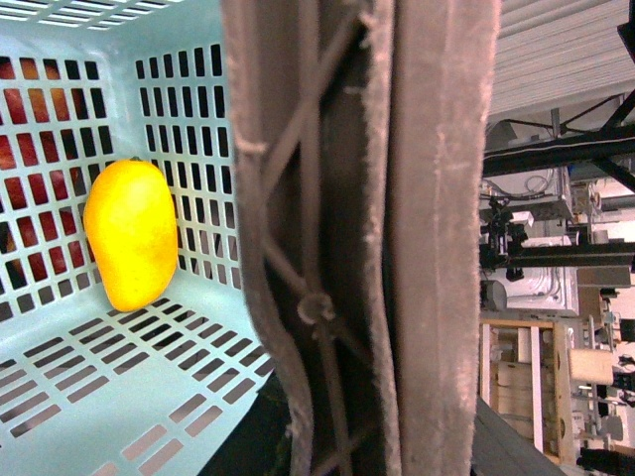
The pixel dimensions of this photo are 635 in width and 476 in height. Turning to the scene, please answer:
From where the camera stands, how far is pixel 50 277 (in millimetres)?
296

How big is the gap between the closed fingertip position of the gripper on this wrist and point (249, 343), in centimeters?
20.5

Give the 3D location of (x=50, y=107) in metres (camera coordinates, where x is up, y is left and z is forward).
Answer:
(0.095, 0.187, 0.274)

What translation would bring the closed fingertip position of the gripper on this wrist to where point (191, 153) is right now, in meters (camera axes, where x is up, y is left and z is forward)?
(0.090, 0.104, 0.200)

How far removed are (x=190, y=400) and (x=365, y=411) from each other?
0.20 meters

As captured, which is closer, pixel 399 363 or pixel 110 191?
pixel 399 363

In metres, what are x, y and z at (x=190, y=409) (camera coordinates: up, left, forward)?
(-0.102, 0.078, 0.243)

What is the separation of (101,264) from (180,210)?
0.07 m

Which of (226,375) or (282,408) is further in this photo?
(226,375)

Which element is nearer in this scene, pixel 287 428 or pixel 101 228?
pixel 287 428

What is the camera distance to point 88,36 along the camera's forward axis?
272 millimetres

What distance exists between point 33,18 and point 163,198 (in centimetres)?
13.5

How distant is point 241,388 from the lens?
0.843ft

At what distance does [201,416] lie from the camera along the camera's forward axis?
239 mm

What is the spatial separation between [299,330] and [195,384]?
0.21 meters

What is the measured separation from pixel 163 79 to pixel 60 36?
2.65 inches

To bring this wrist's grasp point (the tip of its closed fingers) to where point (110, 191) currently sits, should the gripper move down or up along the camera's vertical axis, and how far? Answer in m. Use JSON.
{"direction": "up", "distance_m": 0.059}

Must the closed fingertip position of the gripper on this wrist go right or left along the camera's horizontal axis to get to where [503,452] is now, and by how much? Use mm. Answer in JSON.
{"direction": "right", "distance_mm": 28}

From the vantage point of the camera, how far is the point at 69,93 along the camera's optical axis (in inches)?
11.07

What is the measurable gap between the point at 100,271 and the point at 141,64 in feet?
0.52

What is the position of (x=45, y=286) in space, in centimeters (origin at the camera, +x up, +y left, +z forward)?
(-3.2, 20.4, 29.5)

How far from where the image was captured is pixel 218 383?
0.26 metres

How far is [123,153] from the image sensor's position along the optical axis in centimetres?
31.1

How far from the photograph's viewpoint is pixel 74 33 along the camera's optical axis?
0.27 m

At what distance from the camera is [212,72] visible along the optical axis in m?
0.28
